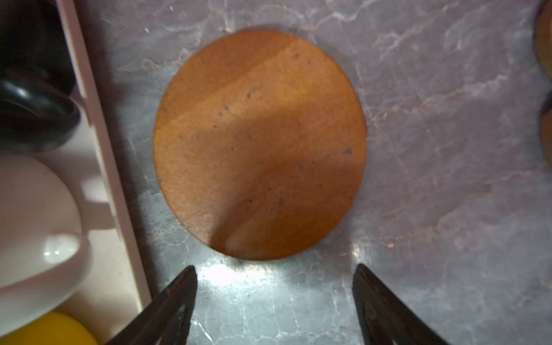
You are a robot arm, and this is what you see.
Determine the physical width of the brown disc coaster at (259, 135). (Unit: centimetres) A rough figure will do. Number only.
11
